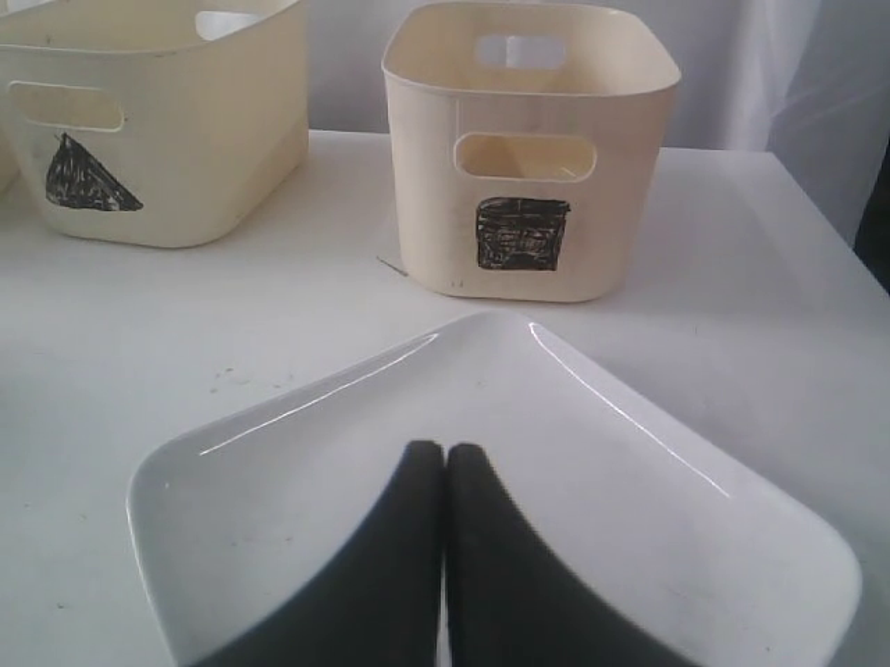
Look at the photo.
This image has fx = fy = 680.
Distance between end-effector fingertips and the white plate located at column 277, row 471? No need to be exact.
24 centimetres.
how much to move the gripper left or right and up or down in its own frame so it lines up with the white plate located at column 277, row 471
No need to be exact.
8 centimetres left; 13 centimetres down.
